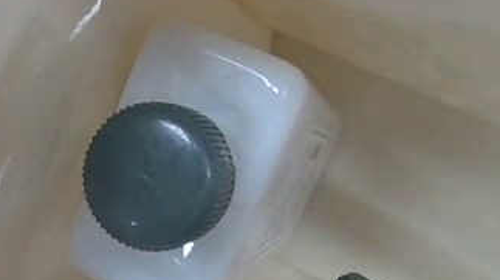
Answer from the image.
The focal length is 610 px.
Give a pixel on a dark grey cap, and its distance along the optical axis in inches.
x=158, y=177, 5.5 in
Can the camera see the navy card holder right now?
No
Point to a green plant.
Not found
